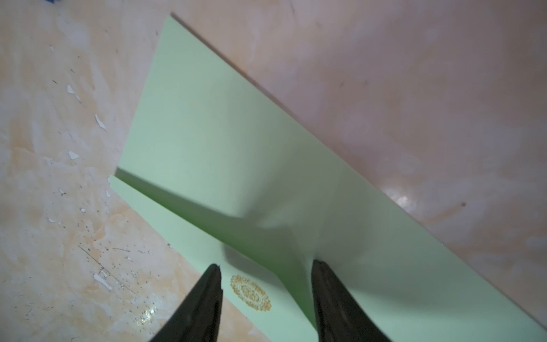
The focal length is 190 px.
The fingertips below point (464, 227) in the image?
Yes.
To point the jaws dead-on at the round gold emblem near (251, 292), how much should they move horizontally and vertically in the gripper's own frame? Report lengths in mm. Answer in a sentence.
The alignment correction needed for the round gold emblem near (251, 292) in the gripper frame is 10 millimetres to the left and 31 millimetres down.
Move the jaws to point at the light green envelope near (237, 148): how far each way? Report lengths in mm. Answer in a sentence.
Adjust 16 millimetres to the left and 50 millimetres up.
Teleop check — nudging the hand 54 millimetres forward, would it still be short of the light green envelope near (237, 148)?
no
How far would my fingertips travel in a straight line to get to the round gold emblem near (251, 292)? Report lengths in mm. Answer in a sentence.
Distance is 34 millimetres.
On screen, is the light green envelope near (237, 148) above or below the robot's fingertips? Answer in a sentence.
In the photo, the light green envelope near (237, 148) is above the robot's fingertips.
